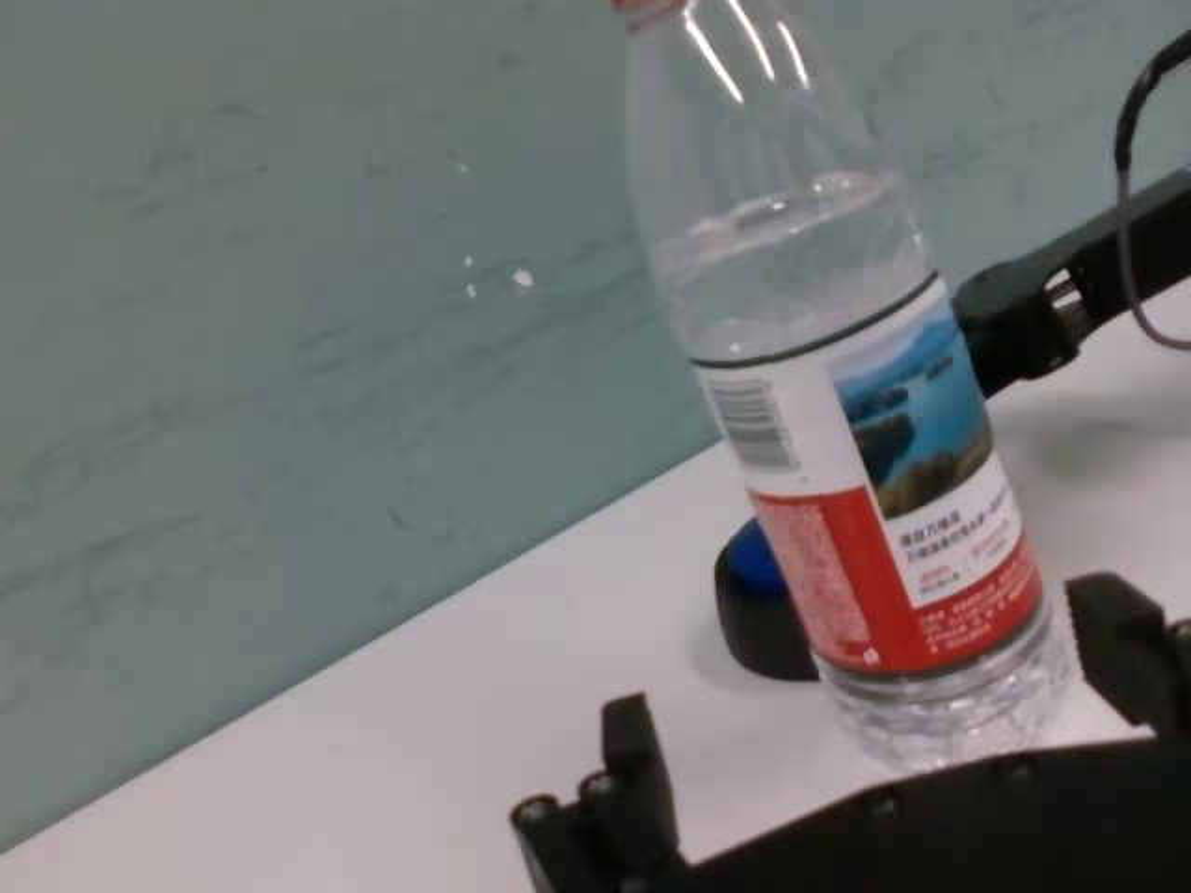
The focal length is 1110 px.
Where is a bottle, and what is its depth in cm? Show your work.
Pixel: (804, 293)
Opposite edges: (715, 412), (953, 322)
Apparent span = √((953 - 715)² + (412 - 322)²) = 254 px
Physical span ≈ 5.9 cm
Distance = focal length × physical span / apparent span = 1110 × 5.9 / 254 = 25.8 cm
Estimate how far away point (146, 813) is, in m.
0.464
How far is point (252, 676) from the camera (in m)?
0.517
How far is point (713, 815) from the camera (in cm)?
32.0
